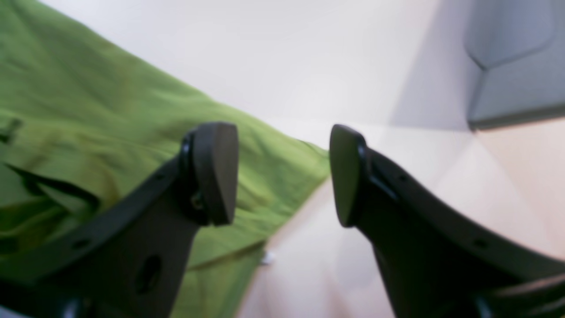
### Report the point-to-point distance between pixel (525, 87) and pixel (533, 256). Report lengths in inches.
It's about 14.0 inches.

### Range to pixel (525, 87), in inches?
11.3 inches from the camera.

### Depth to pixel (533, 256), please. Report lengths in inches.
Close to 1.9 inches.

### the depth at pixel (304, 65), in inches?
Roughly 9.3 inches.

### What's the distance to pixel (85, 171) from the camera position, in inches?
About 5.9 inches from the camera.

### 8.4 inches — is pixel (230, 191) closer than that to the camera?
yes

